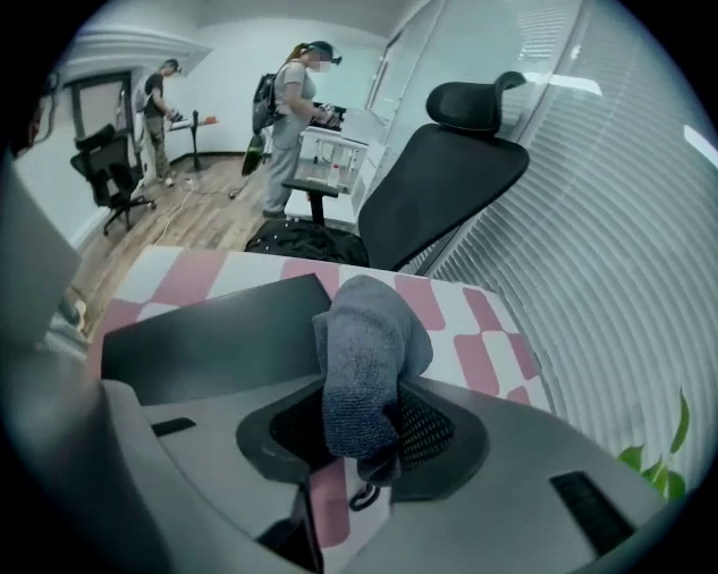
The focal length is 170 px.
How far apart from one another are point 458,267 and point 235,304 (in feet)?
1.74

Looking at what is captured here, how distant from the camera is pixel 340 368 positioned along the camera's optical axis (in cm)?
8.2

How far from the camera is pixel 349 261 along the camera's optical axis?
0.63 meters

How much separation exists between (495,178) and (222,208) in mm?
2000

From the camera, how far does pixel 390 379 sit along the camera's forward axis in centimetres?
8.4

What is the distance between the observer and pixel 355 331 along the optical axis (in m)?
0.10

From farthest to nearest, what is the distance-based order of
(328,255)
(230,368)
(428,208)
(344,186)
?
(344,186) > (328,255) > (428,208) > (230,368)

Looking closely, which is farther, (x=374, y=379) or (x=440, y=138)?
(x=440, y=138)

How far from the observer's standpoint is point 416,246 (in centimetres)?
35.8

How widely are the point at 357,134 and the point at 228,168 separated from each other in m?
2.21

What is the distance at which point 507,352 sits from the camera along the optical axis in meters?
0.21

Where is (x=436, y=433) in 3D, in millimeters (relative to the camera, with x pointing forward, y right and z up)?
(55, 32, -62)

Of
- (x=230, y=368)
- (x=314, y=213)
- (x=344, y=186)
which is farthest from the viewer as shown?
(x=344, y=186)

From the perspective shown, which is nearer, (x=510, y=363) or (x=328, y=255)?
(x=510, y=363)

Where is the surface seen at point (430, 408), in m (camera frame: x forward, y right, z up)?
(0.061, 0.031, -0.052)

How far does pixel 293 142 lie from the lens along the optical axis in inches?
39.69

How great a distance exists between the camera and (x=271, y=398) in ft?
0.21

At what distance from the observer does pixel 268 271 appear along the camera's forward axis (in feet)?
0.57

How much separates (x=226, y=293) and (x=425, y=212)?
1.308ft

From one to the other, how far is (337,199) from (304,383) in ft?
3.91

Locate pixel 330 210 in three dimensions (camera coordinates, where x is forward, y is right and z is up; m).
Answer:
(0.956, -0.168, 0.452)

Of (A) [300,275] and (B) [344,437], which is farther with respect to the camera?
(A) [300,275]

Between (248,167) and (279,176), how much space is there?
27.3 cm
